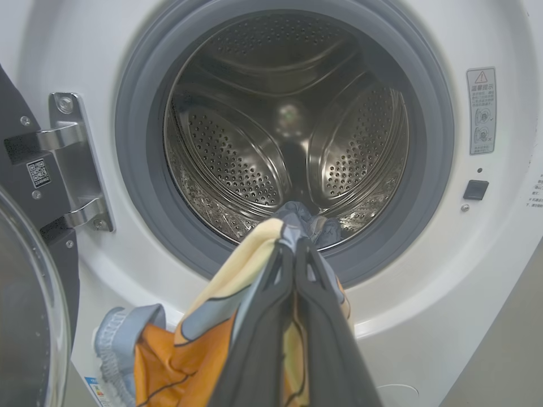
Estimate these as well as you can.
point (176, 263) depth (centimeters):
33.9
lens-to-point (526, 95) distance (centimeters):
22.1
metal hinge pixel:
(73, 164)
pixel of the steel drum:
(280, 135)
